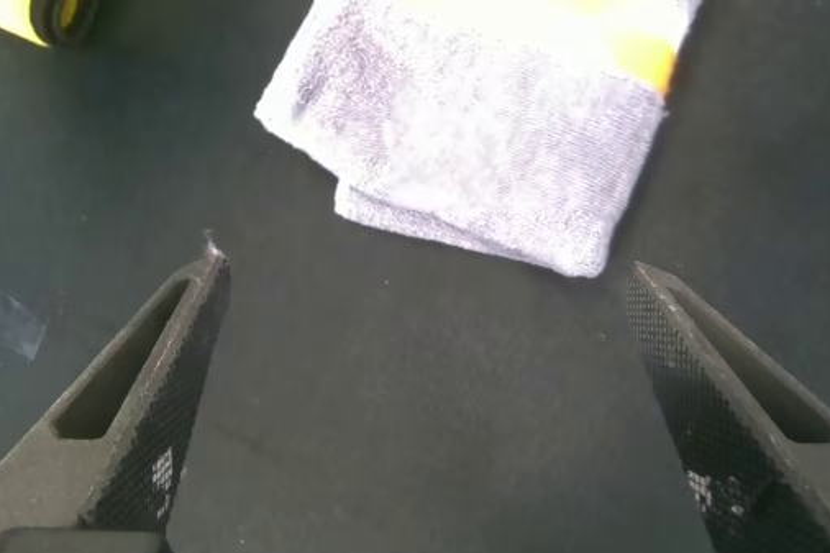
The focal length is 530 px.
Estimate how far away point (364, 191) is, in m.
0.25
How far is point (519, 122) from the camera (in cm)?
23.8
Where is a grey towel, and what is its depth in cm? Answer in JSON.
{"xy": [473, 120], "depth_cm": 24.2}
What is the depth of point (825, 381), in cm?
26.9
